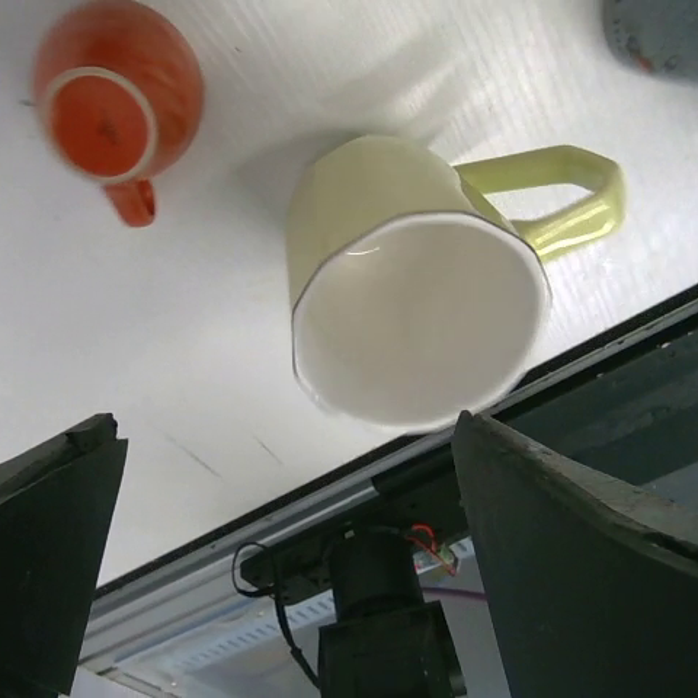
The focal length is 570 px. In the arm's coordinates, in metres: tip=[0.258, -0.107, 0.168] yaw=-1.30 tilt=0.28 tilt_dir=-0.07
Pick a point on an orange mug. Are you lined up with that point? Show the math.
Orange mug: at (119, 90)
Going straight down, the gripper lands at: (263, 209)
Offset right in the picture ≈ -0.048 m
Offset up in the picture ≈ 0.063 m
Picture right, in the arm's axes = (cos(yaw), sin(yaw)) = (cos(-1.30), sin(-1.30)) = (0.267, -0.964)
Picture up, in the arm's axes = (-sin(yaw), cos(yaw)) = (0.964, 0.267)
Move = offset right × picture right + offset up × picture up = -0.048 × (0.267, -0.964) + 0.063 × (0.964, 0.267) = (0.048, 0.063) m
Goal = tip + move = (0.258, -0.107) + (0.048, 0.063) = (0.306, -0.044) m
Distance to move = √(0.048² + 0.063²) = 0.079 m
Lined up (within 0.02 m)? 0.079 ≥ 0.02, so no
